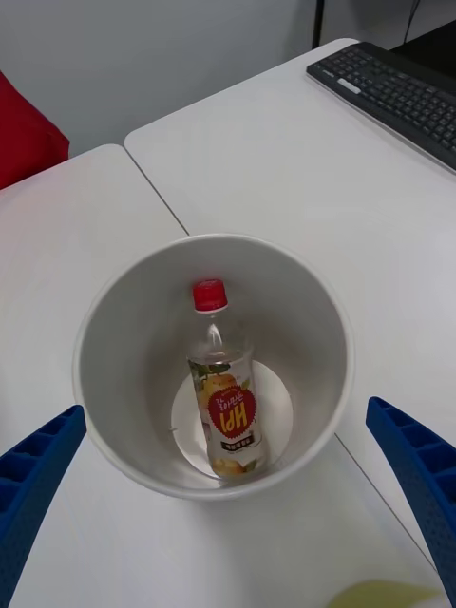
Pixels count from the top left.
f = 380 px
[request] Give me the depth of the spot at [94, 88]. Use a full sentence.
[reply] The estimated depth of the spot at [94, 88] from the camera is 53.8 in.
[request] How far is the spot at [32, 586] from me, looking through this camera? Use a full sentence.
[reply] From the viewpoint of this photo, the spot at [32, 586] is 15.7 in away.
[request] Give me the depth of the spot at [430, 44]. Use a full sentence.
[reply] The camera is separated from the spot at [430, 44] by 79.8 in.
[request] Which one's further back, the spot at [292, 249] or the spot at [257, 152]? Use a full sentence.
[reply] Between the spot at [292, 249] and the spot at [257, 152], the more distant from the lens is the spot at [257, 152].
